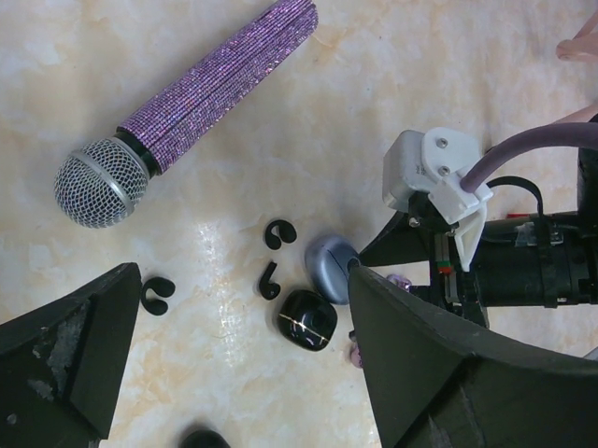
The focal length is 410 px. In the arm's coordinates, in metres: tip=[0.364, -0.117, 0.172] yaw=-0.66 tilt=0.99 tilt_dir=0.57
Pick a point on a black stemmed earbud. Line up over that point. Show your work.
Black stemmed earbud: at (161, 285)
Where the gripper would land: (141, 258)
Error right in the picture ≈ 0.012 m
Error up in the picture ≈ -0.019 m
Picture right, in the arm's axes = (cos(yaw), sin(yaw)) = (cos(-0.66), sin(-0.66)) = (0.790, -0.613)
Picture up, in the arm's axes = (-sin(yaw), cos(yaw)) = (0.613, 0.790)
Move = error right × picture right + error up × picture up = 0.012 × (0.790, -0.613) + (-0.019) × (0.613, 0.790) = (-0.002, -0.022) m
Target = tip + move = (0.364, -0.117) + (-0.002, -0.022) = (0.362, -0.139) m
Length of the move = √((-0.002)² + (-0.022)²) = 0.022 m
Lined up before moving (within 0.02 m)? 0.022 ≥ 0.02, so no
